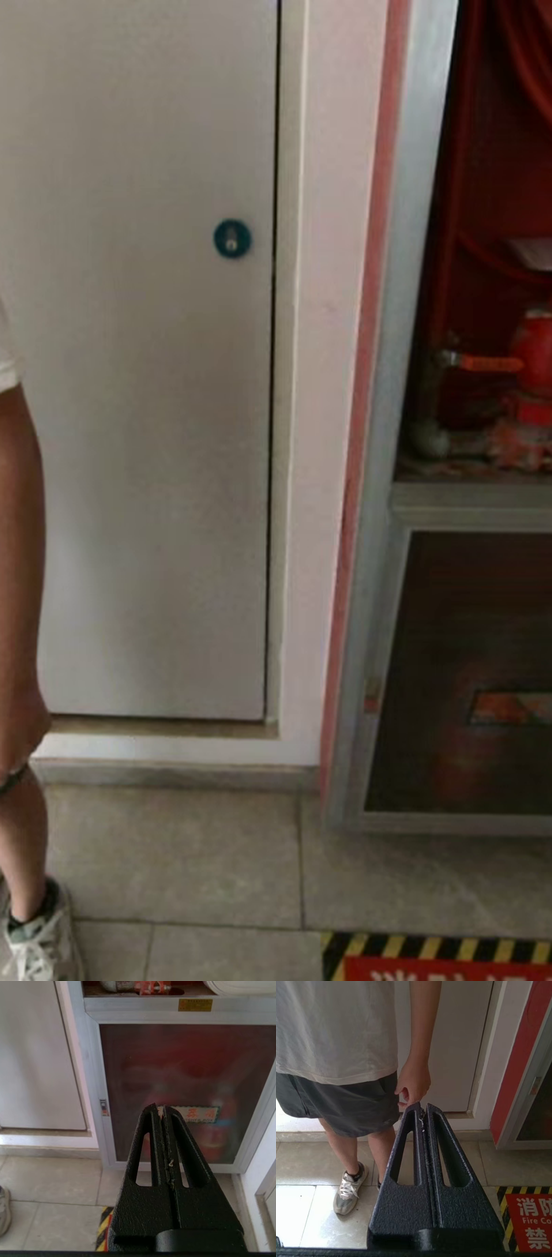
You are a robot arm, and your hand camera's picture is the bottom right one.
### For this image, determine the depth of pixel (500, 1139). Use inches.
approx. 47.7 inches

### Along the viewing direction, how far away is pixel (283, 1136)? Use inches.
approx. 56.7 inches

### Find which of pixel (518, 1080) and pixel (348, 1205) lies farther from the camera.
pixel (348, 1205)

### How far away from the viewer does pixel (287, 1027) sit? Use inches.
approx. 19.6 inches

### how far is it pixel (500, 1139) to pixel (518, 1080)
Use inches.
approx. 12.8 inches

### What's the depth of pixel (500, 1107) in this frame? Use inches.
approx. 46.8 inches

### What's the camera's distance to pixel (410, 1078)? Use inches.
approx. 23.8 inches

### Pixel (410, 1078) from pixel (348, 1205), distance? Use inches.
approx. 33.5 inches

